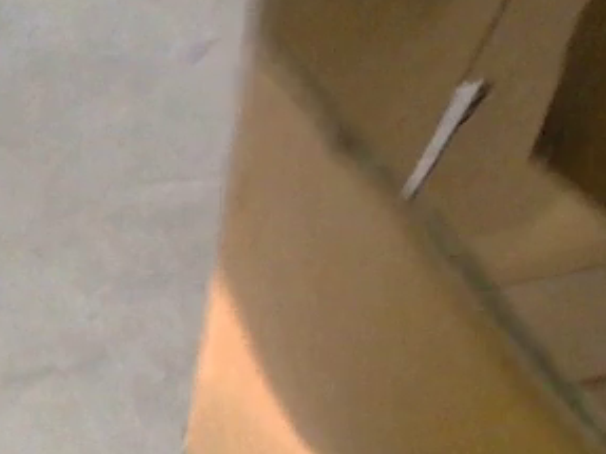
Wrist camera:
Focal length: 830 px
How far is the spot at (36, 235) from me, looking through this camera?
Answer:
approximately 26.3 cm
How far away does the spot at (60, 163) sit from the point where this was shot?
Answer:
approximately 27.2 cm
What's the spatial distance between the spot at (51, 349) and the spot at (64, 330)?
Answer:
approximately 0.7 cm
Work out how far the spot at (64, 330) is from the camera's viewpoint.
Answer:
approximately 25.3 cm
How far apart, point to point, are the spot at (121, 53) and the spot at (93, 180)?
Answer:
approximately 4.8 cm
